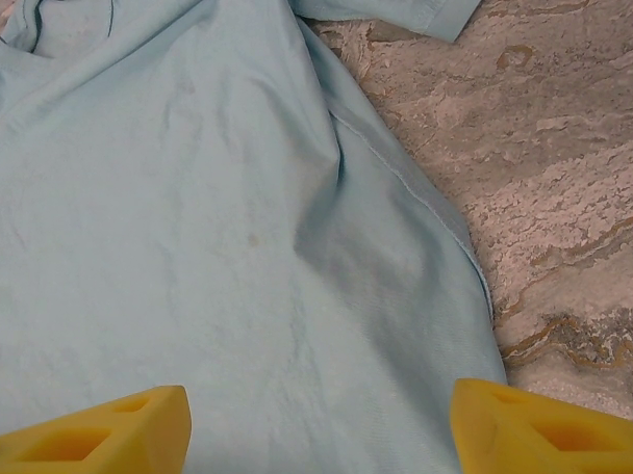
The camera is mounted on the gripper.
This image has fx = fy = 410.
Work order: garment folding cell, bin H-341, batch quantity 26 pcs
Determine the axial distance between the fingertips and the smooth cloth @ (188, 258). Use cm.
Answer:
16.6 cm
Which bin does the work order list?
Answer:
Bin H-341
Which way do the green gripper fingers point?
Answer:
The fingers are yellow, not green; they point into the frame.
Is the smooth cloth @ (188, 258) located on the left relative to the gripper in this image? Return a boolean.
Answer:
true
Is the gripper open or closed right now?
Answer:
The gripper is open, with its two jaws spread wide apart.
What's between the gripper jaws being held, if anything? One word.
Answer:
Nothing
